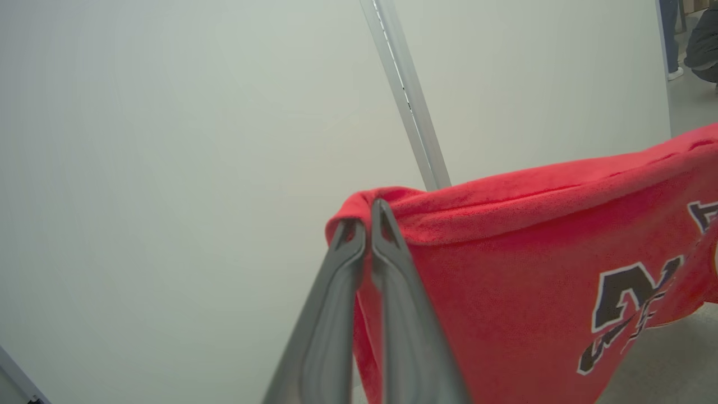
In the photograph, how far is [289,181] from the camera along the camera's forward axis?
2.066 feet

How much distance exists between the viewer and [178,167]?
569mm

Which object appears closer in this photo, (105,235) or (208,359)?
(105,235)

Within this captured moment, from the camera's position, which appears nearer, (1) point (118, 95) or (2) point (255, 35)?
(1) point (118, 95)

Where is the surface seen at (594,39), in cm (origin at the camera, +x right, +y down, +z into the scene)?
(71.0, -46.1, 78.6)

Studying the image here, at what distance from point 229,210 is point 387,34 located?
55.1cm

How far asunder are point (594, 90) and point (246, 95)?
99.6cm

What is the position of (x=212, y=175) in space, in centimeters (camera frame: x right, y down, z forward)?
(-31.5, -3.8, 58.9)

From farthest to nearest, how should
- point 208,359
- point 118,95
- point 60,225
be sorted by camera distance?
point 208,359 > point 60,225 > point 118,95

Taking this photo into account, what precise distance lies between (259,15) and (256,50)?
0.07 metres

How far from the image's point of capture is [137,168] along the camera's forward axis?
54.0 cm

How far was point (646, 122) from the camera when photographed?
881mm

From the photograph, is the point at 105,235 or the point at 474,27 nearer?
the point at 105,235

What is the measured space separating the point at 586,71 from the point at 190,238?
3.828 feet

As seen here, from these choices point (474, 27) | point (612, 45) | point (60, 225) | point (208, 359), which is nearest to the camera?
point (60, 225)

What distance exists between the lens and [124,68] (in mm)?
471

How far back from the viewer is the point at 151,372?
23.48 inches

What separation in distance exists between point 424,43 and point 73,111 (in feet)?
2.41

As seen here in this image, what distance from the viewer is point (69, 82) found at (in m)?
0.45

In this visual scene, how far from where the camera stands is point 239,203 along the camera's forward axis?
0.61m

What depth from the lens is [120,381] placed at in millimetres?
581

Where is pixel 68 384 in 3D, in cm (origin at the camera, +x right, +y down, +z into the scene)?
(-64.4, 42.7, 55.3)

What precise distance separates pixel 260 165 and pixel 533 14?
824 mm
